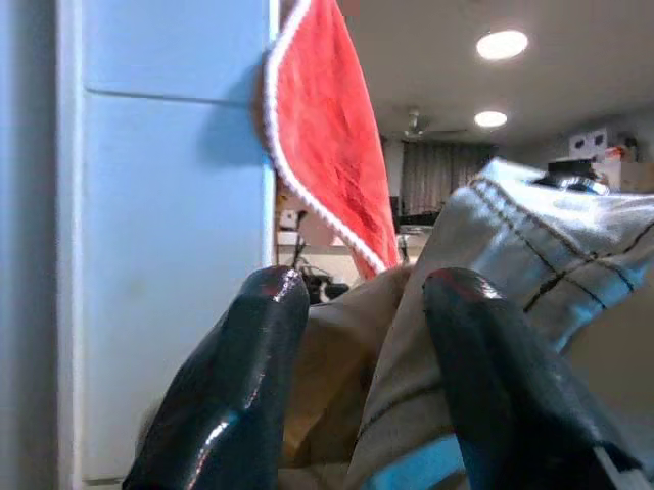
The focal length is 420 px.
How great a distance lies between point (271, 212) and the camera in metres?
0.346

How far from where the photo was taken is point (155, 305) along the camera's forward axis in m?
0.321

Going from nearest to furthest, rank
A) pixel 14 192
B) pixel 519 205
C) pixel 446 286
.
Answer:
pixel 446 286
pixel 519 205
pixel 14 192

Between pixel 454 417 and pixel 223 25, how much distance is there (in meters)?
0.341

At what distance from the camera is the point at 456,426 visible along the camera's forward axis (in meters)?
0.071

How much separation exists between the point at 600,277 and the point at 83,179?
0.317m

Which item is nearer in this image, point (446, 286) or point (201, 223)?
point (446, 286)

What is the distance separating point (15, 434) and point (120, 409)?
67 mm

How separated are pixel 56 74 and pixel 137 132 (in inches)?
2.46

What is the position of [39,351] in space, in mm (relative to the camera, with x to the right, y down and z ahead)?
(-207, 75, 293)

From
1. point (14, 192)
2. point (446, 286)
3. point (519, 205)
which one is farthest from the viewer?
point (14, 192)

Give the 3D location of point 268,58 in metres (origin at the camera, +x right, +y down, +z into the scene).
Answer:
(-0.051, -0.151, 0.331)

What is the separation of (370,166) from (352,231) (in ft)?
0.227

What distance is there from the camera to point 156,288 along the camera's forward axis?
321 millimetres

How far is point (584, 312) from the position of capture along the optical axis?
8.7cm

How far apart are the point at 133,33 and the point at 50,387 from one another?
266 mm

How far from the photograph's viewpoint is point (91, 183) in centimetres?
29.9

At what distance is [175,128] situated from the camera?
31.7 centimetres

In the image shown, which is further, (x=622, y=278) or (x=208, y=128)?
(x=208, y=128)

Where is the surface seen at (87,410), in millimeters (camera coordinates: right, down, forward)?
(-181, 122, 306)

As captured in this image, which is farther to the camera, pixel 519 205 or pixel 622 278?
pixel 519 205

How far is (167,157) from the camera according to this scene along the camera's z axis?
1.039 ft

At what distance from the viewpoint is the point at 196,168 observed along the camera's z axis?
32.3 centimetres
